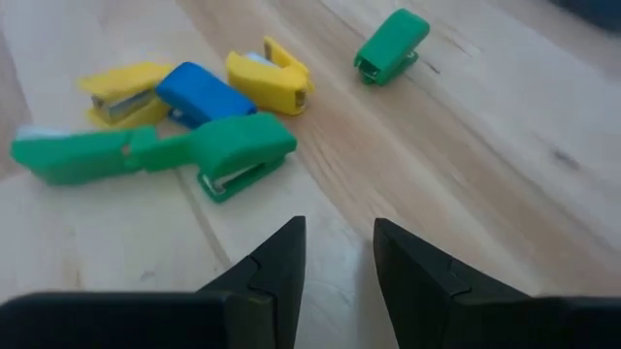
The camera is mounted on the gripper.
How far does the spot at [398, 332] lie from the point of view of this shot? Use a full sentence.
The spot at [398, 332] is at a depth of 8.4cm.
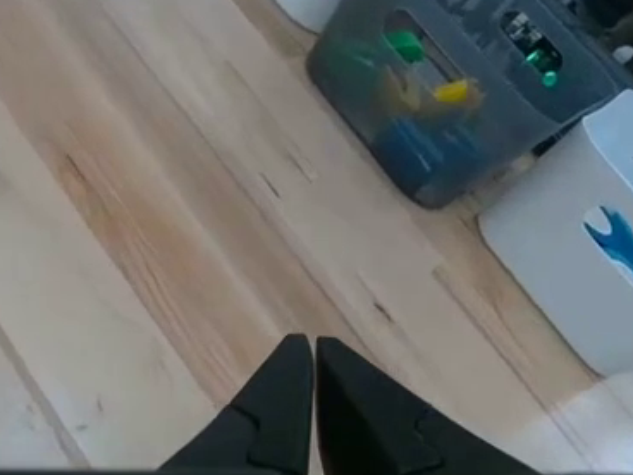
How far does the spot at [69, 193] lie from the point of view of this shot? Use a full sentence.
The spot at [69, 193] is at a depth of 19.1cm.
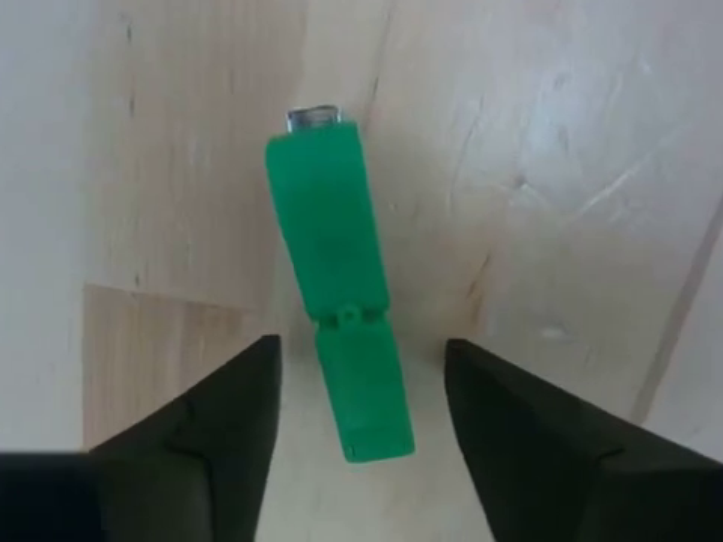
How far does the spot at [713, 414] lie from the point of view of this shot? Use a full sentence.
The spot at [713, 414] is at a depth of 11.7cm.
